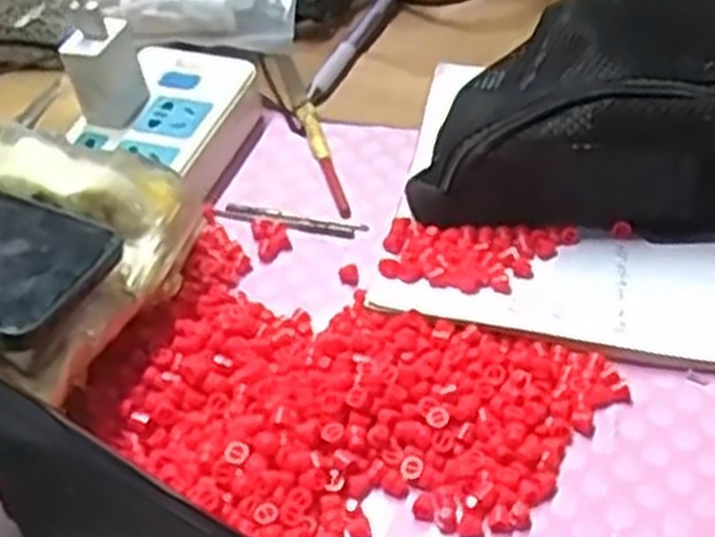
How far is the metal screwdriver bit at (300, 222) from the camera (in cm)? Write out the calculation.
Opposite edges: (213, 208), (358, 233)
Real size ≈ 7.9 cm
Apparent size = √((358 - 213)² + (233 - 208)²) = 147 px
Focal length ≈ 1000 px
Distance = focal length × real size / apparent size = 1000 × 7.9 / 147 = 53.7 cm
